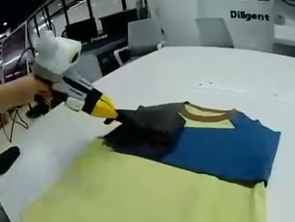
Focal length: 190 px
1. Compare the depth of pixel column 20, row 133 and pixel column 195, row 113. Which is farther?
pixel column 20, row 133
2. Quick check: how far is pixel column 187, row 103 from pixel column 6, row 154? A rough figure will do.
0.53 metres
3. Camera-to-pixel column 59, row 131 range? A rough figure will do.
0.51 metres
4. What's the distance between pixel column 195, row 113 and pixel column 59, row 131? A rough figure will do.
0.37 metres
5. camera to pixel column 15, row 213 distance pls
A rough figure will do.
0.27 metres
